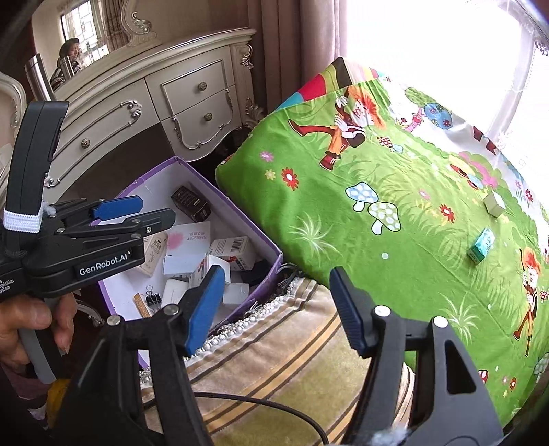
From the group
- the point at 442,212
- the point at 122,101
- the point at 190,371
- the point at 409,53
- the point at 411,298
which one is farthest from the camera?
the point at 409,53

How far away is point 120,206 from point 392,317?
23.0 centimetres

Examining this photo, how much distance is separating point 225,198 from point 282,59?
0.521 meters

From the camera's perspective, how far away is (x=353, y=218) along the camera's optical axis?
0.282 m

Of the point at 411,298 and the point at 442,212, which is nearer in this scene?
the point at 411,298

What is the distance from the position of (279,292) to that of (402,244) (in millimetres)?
182

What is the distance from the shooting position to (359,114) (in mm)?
407

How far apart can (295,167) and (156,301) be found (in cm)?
33.5

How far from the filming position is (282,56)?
52.9 cm

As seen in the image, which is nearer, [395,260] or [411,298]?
[411,298]

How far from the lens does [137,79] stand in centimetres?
36.1

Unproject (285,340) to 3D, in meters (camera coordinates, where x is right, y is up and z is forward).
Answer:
(0.006, -0.107, 0.154)

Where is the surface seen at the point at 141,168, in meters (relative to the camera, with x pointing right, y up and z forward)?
(-0.435, 0.140, 0.560)

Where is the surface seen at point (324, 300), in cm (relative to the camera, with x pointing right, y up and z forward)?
(4.8, -9.2, 20.3)

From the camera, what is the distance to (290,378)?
122 mm

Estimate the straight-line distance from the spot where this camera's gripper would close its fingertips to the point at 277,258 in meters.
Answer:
0.119

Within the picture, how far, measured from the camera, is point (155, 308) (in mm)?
302

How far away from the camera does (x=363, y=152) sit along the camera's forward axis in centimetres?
37.1

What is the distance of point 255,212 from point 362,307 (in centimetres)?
23.2

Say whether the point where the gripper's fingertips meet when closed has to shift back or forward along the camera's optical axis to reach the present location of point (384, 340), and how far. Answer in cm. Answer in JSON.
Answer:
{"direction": "back", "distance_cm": 7.4}

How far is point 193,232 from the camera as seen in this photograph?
0.363 m

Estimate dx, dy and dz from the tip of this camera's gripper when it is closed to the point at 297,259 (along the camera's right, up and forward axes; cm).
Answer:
(2.3, -2.2, 12.9)

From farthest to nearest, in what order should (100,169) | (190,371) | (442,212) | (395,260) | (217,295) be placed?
(100,169) → (442,212) → (395,260) → (190,371) → (217,295)

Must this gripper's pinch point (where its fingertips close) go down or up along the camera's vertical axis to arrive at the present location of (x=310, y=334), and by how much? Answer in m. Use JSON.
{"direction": "down", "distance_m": 0.069}

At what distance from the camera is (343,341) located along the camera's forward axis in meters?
0.156

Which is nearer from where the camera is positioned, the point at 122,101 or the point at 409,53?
the point at 122,101

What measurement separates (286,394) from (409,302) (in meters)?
0.188
